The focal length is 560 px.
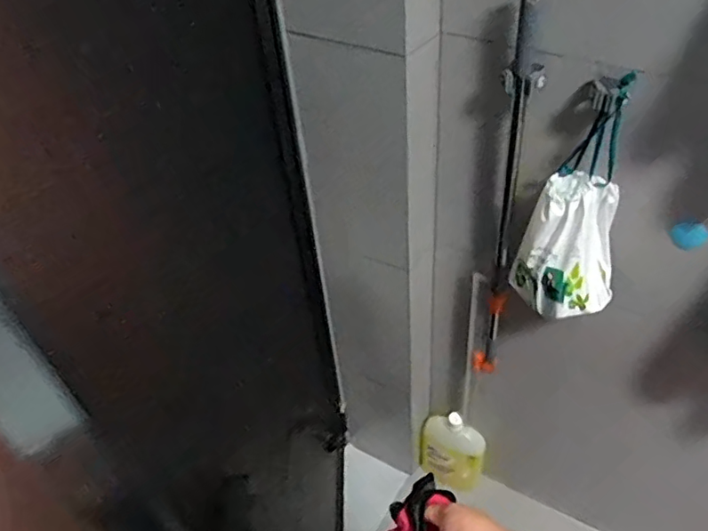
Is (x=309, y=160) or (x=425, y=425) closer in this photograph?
(x=309, y=160)

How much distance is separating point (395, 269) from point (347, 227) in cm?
12.5

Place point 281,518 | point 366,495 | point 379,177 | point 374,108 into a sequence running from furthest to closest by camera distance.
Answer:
point 366,495
point 281,518
point 379,177
point 374,108

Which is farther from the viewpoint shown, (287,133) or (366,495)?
(366,495)

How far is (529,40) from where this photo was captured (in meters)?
0.736

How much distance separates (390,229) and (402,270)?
0.337ft

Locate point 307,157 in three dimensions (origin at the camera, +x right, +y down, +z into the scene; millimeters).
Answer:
(-79, -190, 1012)

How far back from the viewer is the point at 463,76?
33.34 inches

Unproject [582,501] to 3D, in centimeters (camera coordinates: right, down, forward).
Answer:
(59.1, 61.0, 138.0)

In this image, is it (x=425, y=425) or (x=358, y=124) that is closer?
(x=358, y=124)

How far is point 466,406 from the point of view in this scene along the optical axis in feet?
4.442

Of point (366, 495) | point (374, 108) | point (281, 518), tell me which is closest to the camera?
point (374, 108)

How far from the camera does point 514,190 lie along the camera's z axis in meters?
0.897

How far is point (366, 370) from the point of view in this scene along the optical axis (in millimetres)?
1380

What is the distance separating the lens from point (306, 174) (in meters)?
1.039

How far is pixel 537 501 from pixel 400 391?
49.8 cm

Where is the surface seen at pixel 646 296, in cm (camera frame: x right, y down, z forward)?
(55.3, 5.8, 100.7)

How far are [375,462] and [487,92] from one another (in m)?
1.108

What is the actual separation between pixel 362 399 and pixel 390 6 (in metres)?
0.988

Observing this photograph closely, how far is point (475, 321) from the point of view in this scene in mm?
1130

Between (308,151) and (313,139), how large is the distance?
0.098ft

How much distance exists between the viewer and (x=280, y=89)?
0.915m

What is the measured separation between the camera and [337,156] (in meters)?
0.981
